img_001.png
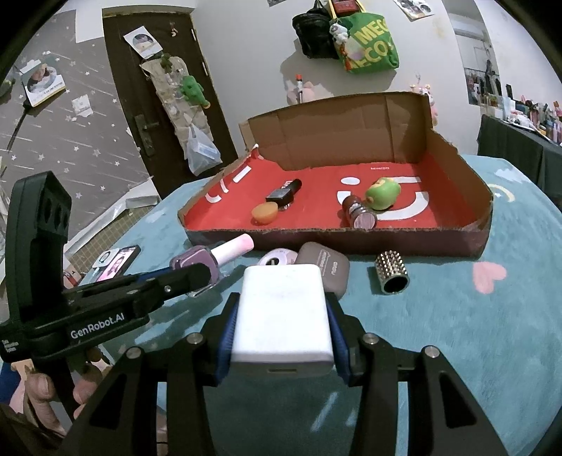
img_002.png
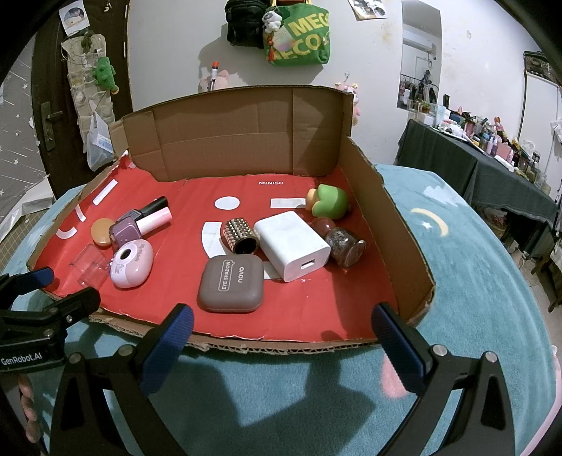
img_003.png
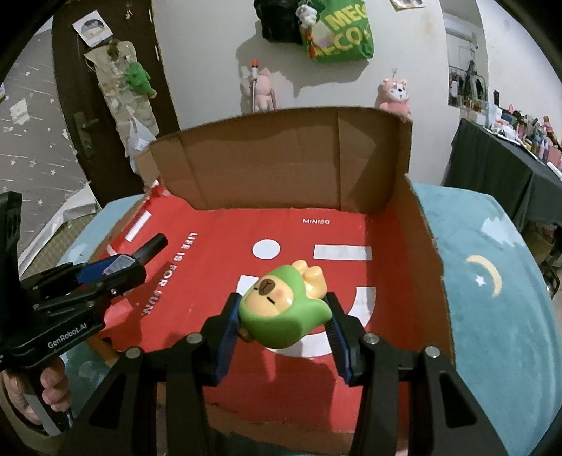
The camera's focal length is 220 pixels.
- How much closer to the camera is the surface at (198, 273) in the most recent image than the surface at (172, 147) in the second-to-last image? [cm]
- 4.6 centimetres
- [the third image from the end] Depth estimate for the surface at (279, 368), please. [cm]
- 7.9 centimetres
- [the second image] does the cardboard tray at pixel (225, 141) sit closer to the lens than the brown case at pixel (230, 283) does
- no
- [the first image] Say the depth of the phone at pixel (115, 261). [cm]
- 34.1 centimetres
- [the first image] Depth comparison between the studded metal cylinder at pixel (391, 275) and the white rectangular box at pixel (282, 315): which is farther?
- the studded metal cylinder
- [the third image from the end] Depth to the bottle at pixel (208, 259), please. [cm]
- 16.1 centimetres
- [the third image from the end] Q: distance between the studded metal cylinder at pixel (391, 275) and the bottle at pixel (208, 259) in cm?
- 14.3 centimetres
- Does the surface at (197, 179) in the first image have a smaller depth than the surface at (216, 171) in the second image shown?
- no
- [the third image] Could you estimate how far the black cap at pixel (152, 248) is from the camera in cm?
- 18.2 centimetres
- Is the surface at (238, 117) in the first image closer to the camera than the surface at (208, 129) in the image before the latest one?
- no
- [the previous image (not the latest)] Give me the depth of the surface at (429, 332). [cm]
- 13.6 centimetres
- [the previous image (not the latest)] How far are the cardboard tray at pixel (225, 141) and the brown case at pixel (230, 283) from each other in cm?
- 22.6 centimetres
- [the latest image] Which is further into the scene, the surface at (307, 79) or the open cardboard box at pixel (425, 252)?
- the surface at (307, 79)
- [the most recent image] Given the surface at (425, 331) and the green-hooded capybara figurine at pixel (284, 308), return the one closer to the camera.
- the green-hooded capybara figurine at pixel (284, 308)
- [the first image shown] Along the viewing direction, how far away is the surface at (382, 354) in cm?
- 6.5 centimetres
